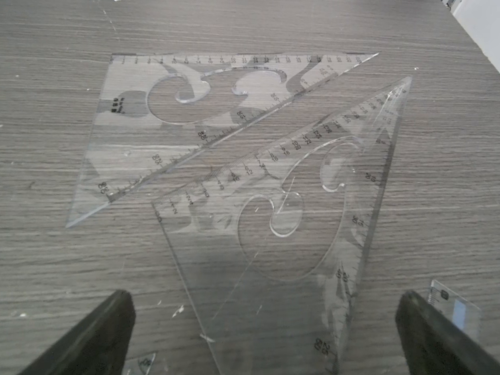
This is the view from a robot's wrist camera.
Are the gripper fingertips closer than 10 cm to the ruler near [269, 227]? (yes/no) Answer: Yes
